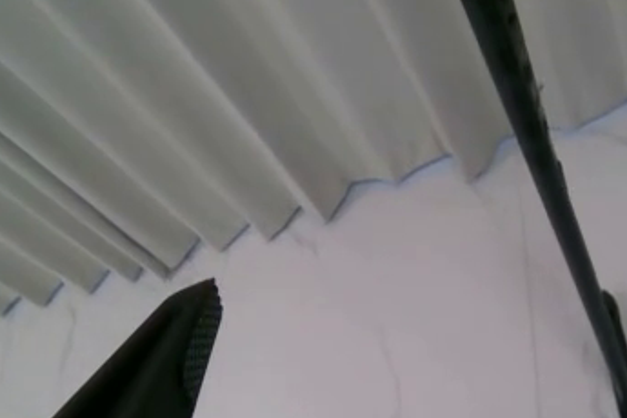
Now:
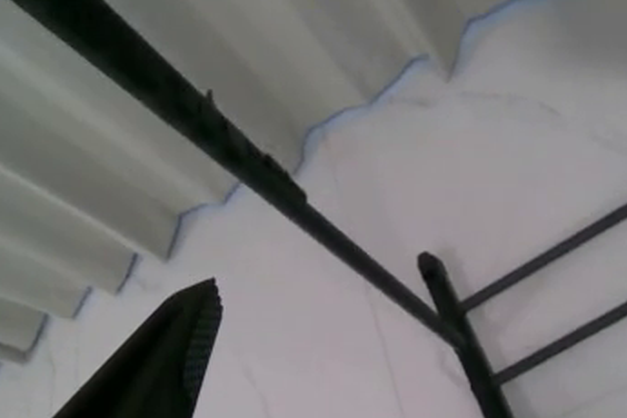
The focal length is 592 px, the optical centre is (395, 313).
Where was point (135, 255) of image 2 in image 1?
[298, 209]
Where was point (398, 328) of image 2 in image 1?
[556, 356]
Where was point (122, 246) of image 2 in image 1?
[292, 197]
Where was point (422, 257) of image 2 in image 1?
[604, 294]
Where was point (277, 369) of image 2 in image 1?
[417, 359]
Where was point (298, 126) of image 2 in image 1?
[497, 131]
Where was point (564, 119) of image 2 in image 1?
out of view
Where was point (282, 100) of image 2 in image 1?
[491, 103]
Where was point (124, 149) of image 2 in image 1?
[329, 109]
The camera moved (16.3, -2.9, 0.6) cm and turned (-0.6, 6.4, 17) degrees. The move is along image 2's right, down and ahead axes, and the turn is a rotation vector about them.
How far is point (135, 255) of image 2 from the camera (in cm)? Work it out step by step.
Match in image 1: (298, 209)
Lens distortion: small
Corrected for the turn = (298, 209) rotated by (0.6, -6.4, -17) degrees = (201, 244)
Shift in x = 201 - 135 = 66 px
Pixels from centre = 201 - 395 = -194 px
Depth = (focal length * move right - pixels from centre * move ahead) / shift = (592 * 16.3 - (-194) * 0.6) / 66 = (9649.6 - (-116.4)) / 66 = 9766 / 66 = 148.0 cm
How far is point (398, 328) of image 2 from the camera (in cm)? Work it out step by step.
Match in image 1: (556, 356)
Lens distortion: small
Corrected for the turn = (556, 356) rotated by (0.6, -6.4, -17) degrees = (492, 311)
Shift in x = 492 - 398 = 94 px
Pixels from centre = 492 - 395 = 97 px
Depth = (focal length * move right - pixels from centre * move ahead) / shift = (592 * 16.3 - 97 * 0.6) / 94 = (9649.6 - 58.2) / 94 = 9591.4 / 94 = 102.0 cm
